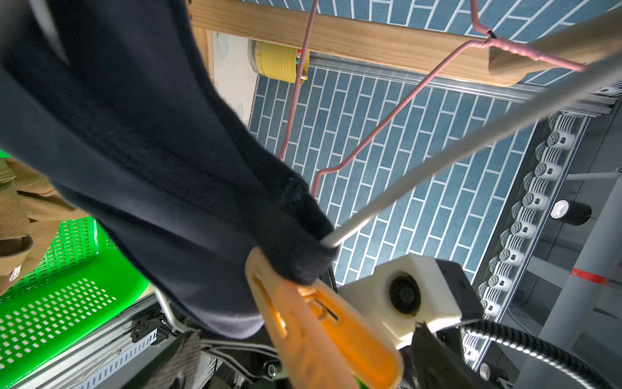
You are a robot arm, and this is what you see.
How far into the scene is the clothespin @ x=305, y=326, counting from the camera? Tell me briefly.
Answer:
Estimated at 6.8 centimeters.
Give me the in-plane correction for aiming the gripper at the clothespin @ x=305, y=326. Tell me briefly.
Answer:
About 0.0 centimeters right and 2.7 centimeters up.
